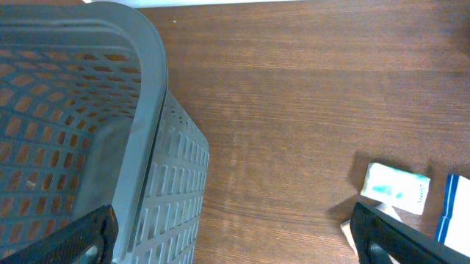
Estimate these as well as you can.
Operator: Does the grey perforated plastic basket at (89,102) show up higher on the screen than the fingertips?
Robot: yes
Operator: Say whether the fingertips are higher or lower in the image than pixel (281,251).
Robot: higher
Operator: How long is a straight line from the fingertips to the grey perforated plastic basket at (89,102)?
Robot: roughly 37.5cm
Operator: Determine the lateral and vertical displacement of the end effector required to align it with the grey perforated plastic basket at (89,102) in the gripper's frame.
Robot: left 23.4cm and down 5.0cm
